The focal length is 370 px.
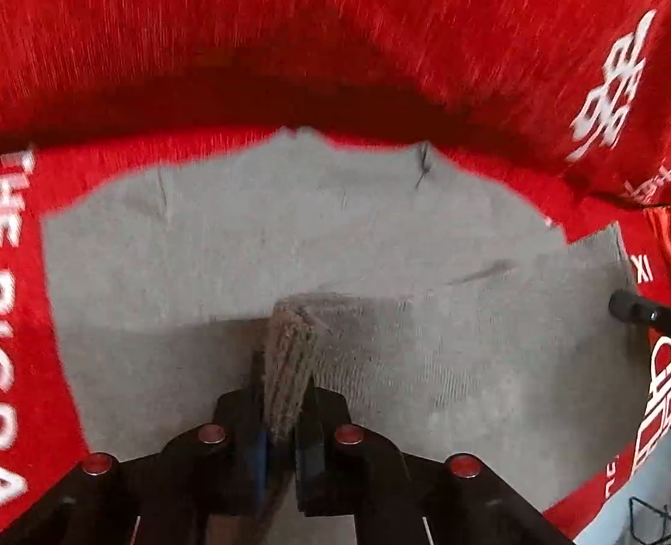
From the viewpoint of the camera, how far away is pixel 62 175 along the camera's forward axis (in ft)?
0.661

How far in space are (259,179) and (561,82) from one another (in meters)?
0.277

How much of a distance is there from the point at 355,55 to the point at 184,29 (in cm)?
10.6

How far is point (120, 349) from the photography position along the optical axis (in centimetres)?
16.8

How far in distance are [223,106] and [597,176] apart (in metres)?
0.502

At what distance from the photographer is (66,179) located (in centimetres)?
20.1

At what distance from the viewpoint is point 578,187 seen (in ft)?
1.490

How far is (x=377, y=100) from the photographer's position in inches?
10.11

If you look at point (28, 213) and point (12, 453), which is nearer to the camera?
point (12, 453)

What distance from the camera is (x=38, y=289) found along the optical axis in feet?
0.560

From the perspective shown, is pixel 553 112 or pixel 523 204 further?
pixel 523 204

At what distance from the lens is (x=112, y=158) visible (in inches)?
8.63

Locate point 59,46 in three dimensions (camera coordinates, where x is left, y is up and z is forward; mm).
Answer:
(145, 125, 133)

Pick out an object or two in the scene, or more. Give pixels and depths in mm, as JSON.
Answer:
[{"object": "grey knit garment", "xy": [171, 311], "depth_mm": 186}]

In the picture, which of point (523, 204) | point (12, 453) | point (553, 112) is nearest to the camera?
point (12, 453)

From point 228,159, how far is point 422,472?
0.227m

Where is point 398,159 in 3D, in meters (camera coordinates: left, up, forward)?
(-0.055, 0.095, 0.305)

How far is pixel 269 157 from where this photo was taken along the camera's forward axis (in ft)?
0.824
